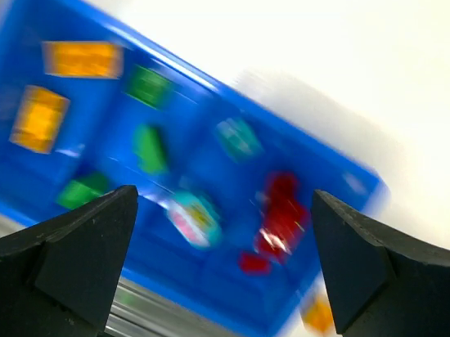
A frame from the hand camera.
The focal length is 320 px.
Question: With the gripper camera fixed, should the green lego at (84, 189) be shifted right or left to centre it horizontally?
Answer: right

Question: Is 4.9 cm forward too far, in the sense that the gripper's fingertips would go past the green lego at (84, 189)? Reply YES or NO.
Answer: NO

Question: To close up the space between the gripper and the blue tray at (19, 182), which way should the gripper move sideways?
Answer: left

